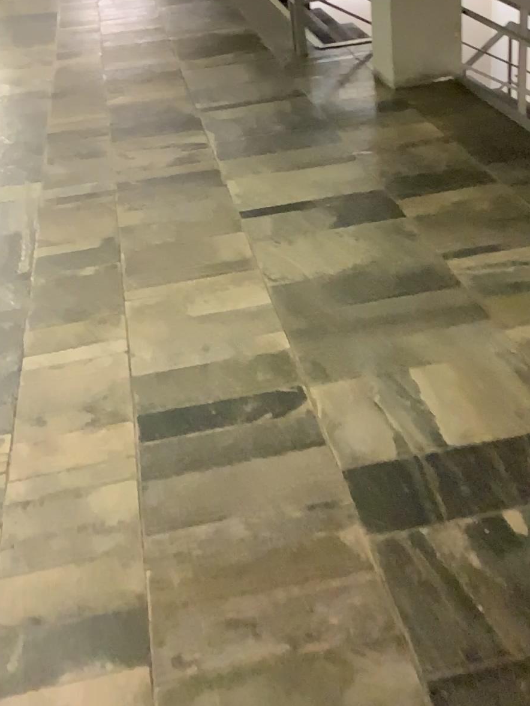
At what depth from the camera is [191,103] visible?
4.74 m

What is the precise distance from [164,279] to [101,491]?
3.42ft

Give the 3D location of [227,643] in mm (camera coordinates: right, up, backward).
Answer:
(-68, -526, -1796)

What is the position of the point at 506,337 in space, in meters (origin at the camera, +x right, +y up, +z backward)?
(0.66, 0.04, -2.60)

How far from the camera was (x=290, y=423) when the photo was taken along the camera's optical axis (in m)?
2.38

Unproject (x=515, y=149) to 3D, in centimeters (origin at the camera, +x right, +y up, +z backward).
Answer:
(103, 83, -384)

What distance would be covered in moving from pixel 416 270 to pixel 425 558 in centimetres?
126

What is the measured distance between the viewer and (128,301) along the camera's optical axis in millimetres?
3006

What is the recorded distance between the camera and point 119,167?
13.4 feet

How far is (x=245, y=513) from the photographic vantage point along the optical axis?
211 cm

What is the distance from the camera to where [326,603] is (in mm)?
1855

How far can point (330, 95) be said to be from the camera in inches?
184

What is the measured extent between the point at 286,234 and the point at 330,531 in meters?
1.52

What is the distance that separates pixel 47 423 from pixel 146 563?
2.03ft

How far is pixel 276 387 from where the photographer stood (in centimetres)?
252

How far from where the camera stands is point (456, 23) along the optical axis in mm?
4630
